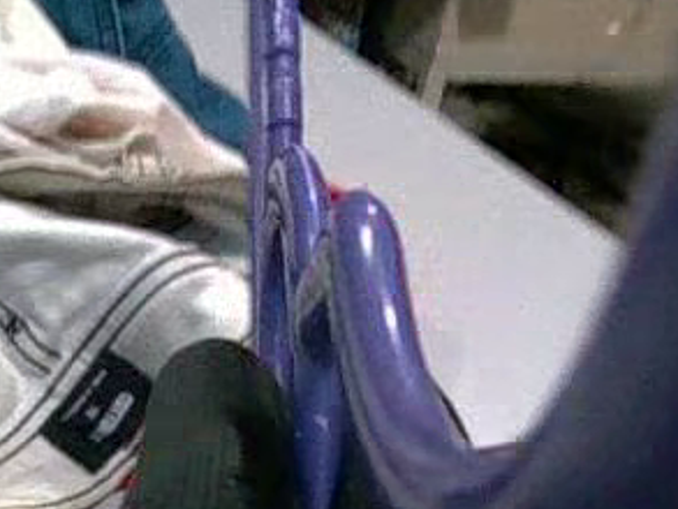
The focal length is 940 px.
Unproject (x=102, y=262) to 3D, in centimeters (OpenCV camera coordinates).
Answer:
(-6.7, 0.2, 26.2)

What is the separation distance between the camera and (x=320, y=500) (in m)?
0.074

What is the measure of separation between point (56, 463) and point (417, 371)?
0.213 meters

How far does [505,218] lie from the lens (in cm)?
53.1

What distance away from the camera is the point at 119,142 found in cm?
28.3

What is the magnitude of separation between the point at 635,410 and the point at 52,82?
0.832ft

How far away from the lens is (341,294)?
74mm

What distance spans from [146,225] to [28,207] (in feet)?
0.137

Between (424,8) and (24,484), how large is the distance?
3.300 ft

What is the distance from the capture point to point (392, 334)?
2.75 inches

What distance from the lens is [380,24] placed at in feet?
3.788

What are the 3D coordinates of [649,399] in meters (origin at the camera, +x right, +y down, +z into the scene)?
(0.017, 0.008, 0.056)

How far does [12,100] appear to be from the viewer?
0.856 feet

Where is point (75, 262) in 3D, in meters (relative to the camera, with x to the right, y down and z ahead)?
(-0.075, 0.002, 0.261)

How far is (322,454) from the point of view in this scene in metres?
0.077

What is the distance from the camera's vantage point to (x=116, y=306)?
26.4 cm

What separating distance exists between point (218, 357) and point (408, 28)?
1.137 m
